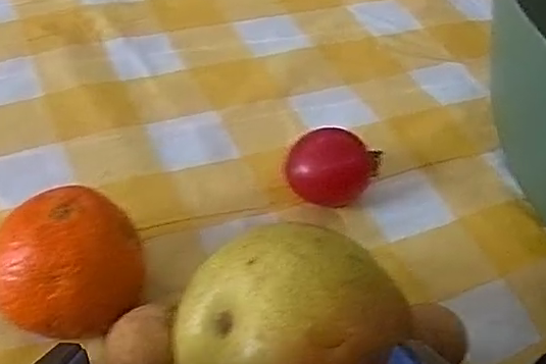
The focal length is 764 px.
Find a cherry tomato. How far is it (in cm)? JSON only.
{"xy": [329, 164], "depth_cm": 26.3}
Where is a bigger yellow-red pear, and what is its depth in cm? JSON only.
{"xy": [292, 342], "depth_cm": 16.2}
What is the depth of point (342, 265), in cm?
17.3
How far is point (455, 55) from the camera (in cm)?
35.3
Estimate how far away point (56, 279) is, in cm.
20.2
